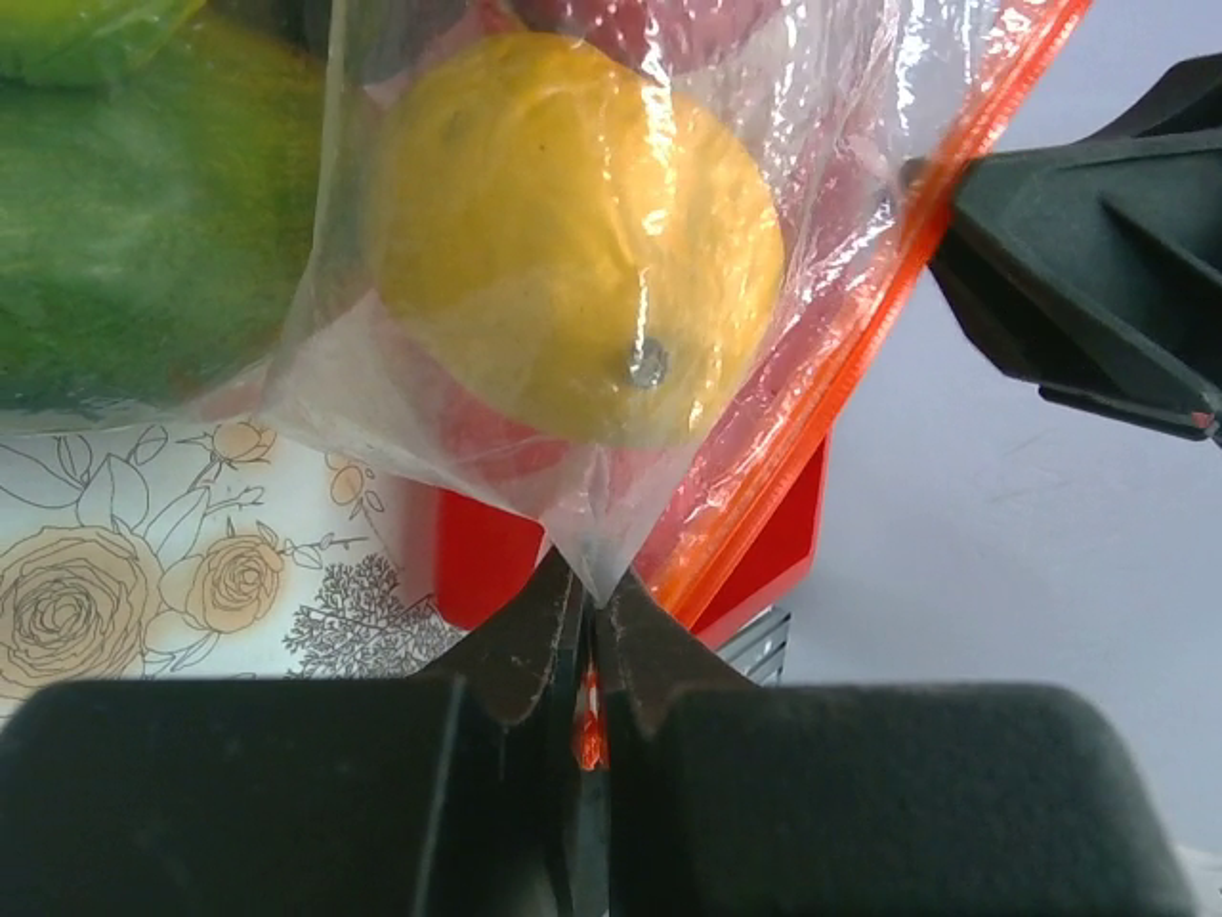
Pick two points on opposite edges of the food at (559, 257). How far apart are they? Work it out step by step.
Actual span ≈ 4.7 cm
Endpoints: (483, 400), (653, 84)
Span in the image = √((653 - 483)² + (400 - 84)²) = 359 px
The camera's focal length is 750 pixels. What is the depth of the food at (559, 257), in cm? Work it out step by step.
Depth = focal length · actual span / span in the image = 750 · 4.7 / 359 = 9.8 cm
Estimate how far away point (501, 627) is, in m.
0.095
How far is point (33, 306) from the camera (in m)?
0.090
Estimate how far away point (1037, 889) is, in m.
0.028
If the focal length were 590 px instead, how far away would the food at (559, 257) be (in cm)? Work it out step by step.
Depth = focal length · actual span / span in the image = 590 · 4.7 / 359 = 7.7 cm
